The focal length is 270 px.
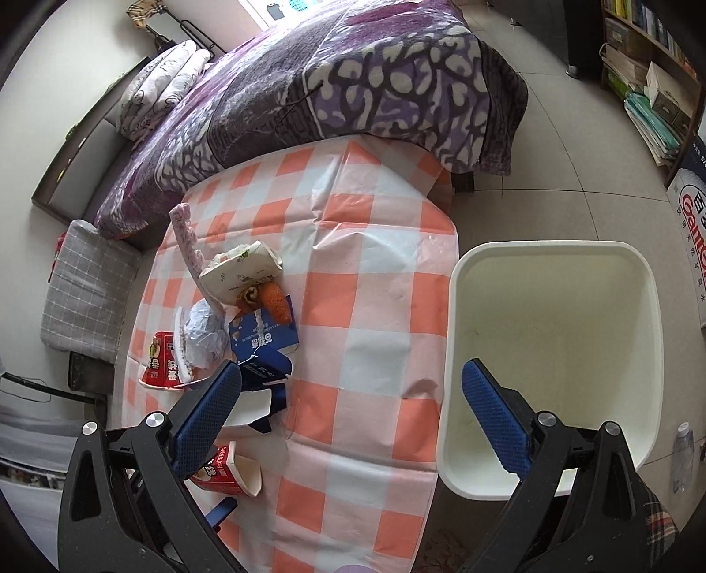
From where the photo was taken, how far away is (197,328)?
280 millimetres

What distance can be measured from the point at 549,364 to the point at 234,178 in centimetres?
61.6

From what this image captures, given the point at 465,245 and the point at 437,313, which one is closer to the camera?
the point at 437,313

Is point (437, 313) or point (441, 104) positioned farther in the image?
point (441, 104)

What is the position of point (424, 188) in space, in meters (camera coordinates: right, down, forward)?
(0.117, -0.164, 0.416)

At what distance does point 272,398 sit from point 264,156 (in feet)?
1.339

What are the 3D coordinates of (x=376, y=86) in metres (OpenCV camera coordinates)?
(0.034, -0.294, 0.317)

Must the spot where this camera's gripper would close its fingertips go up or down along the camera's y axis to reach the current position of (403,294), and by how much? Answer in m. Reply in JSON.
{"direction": "up", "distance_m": 0.031}

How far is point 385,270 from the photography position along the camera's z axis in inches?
10.18

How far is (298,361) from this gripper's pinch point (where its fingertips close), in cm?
15.1

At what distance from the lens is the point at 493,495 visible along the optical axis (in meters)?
0.147

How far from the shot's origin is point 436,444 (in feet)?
0.615

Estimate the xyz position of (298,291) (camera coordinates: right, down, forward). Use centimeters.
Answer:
(-5.9, 0.3, 28.9)

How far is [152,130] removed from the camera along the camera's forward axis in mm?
1155

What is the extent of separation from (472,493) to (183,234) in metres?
0.351

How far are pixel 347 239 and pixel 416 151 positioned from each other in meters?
0.248

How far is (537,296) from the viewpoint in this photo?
0.260 meters

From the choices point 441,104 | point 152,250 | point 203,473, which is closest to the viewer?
point 203,473

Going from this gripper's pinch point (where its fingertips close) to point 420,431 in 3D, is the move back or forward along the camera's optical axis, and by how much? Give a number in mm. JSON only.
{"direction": "forward", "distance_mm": 66}

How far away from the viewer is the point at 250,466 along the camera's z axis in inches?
9.15

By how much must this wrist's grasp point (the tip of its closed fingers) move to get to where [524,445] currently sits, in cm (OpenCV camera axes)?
(4.8, 0.9, -7.2)

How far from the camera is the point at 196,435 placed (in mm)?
66

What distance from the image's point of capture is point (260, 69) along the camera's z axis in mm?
453

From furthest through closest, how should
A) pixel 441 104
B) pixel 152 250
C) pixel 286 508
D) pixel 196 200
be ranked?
pixel 152 250
pixel 196 200
pixel 441 104
pixel 286 508

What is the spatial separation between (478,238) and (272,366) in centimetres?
44.9

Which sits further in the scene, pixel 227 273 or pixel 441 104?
pixel 441 104

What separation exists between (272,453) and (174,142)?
2.535ft
